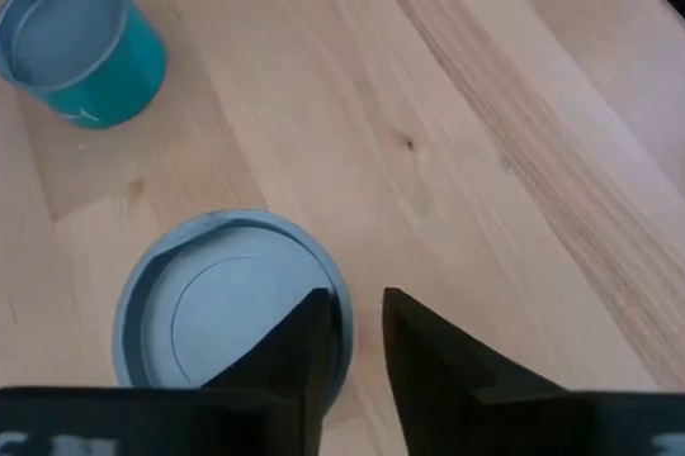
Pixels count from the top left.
The teal can right of the gripper?

Nope

How much do I need to move up or down, in my own frame, to center the gripper on the teal can, in metres? Roughly is fine.

0.07 meters up

The teal can: still ahead of the fingertips after they advance 0.17 meters in the direction they face?

Nope

